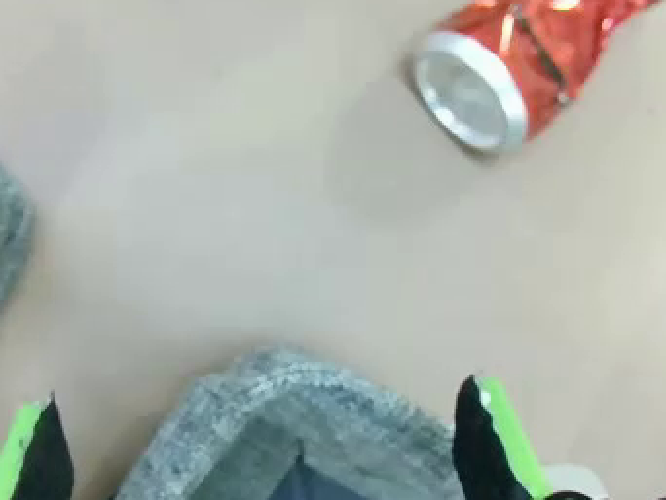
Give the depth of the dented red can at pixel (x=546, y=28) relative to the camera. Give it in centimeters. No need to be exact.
Close to 24 cm.
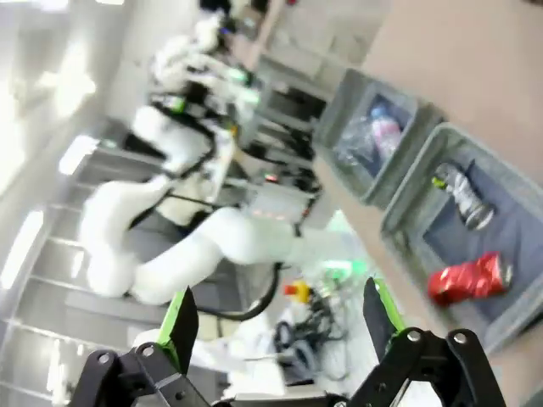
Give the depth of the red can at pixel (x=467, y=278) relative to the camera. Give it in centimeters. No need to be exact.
Close to 35 cm.
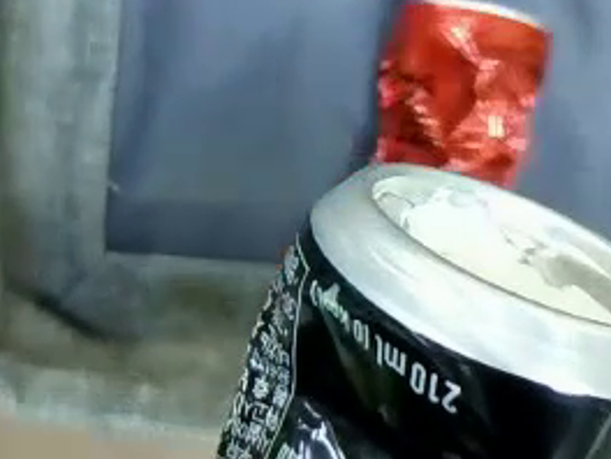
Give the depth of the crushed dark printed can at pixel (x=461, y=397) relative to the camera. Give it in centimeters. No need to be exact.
Close to 9 cm.
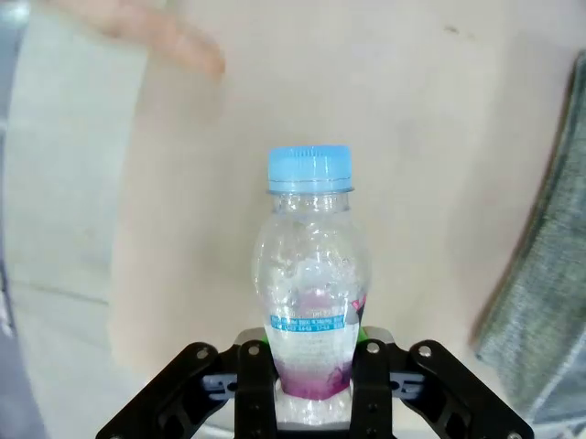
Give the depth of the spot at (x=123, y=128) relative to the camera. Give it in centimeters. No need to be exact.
Close to 19 cm.
